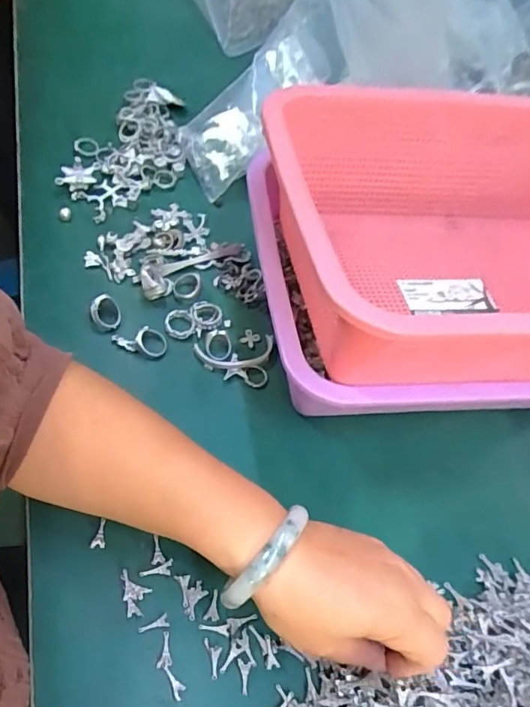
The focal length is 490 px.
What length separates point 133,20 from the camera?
570 millimetres

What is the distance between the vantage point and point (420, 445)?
1.308 feet

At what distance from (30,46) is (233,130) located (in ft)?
0.706

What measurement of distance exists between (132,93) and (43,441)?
0.403 meters

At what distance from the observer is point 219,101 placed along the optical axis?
0.522 meters

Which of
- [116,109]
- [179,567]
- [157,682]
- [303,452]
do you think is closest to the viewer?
[157,682]

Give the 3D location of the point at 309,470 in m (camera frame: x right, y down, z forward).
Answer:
(0.031, 0.093, 0.376)

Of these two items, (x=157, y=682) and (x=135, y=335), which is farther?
(x=135, y=335)

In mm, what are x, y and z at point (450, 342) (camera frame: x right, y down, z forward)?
(101, 2, 316)

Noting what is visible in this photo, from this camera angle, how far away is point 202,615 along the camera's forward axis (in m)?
0.285

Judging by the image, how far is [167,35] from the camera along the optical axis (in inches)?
23.06

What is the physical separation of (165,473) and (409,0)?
436 millimetres

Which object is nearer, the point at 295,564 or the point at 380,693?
the point at 295,564

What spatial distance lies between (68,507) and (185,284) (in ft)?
0.709

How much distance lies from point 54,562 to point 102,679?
3.12 inches

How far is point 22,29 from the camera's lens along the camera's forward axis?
0.539 metres

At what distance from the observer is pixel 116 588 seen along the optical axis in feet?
0.921

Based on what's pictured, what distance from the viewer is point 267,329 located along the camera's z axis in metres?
0.430

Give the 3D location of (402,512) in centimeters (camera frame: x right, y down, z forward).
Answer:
(9.9, 12.2, 37.0)

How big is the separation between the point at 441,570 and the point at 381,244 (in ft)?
0.875

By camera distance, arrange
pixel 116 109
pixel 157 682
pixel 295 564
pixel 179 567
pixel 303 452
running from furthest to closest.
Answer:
1. pixel 116 109
2. pixel 303 452
3. pixel 179 567
4. pixel 157 682
5. pixel 295 564

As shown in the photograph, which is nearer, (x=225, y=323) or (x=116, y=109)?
(x=225, y=323)

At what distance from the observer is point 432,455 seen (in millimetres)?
397
